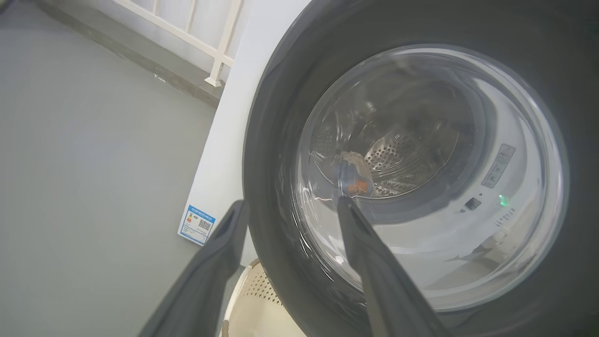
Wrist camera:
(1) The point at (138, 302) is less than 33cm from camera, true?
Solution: No
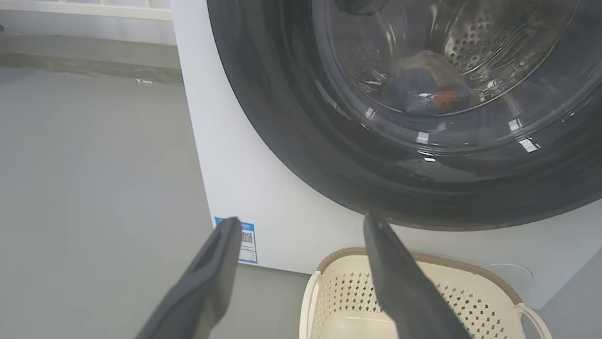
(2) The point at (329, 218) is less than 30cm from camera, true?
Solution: No
